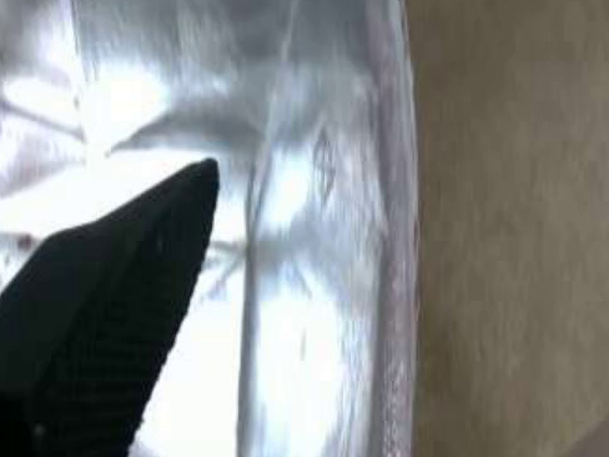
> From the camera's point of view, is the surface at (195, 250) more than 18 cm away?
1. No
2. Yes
1
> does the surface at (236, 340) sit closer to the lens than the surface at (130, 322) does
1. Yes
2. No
2
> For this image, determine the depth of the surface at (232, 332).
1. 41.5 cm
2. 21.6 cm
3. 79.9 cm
1
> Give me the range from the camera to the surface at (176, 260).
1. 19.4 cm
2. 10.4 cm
2
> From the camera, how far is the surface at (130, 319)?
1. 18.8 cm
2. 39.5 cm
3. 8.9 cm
3
